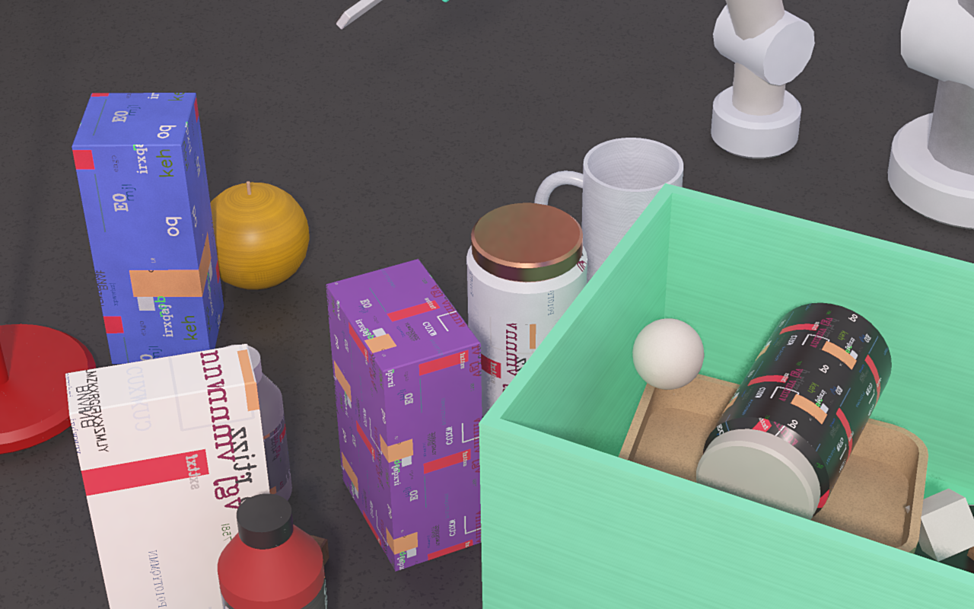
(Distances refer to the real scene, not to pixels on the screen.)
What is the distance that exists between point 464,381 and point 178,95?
1.050 feet

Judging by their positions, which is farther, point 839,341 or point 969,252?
point 969,252

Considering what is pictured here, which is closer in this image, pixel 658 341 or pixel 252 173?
pixel 658 341

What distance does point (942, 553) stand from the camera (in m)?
0.97

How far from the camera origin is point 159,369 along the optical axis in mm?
946

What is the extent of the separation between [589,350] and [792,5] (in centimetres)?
73.7

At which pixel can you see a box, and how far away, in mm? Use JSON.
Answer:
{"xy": [167, 470], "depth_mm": 958}

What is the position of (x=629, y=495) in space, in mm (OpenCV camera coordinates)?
(75, 100, 903)

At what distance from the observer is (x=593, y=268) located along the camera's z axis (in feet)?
4.21

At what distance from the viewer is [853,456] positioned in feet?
3.45

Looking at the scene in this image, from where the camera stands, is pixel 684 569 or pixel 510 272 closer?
pixel 684 569

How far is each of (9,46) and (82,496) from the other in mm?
634

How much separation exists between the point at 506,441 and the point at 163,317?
37.8 centimetres

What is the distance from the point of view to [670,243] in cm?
112.4

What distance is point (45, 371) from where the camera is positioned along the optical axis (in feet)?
3.95

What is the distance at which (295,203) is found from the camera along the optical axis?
128.9cm

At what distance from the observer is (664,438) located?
1.04m

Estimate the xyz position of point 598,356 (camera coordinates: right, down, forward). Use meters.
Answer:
(0.068, 0.032, 1.055)
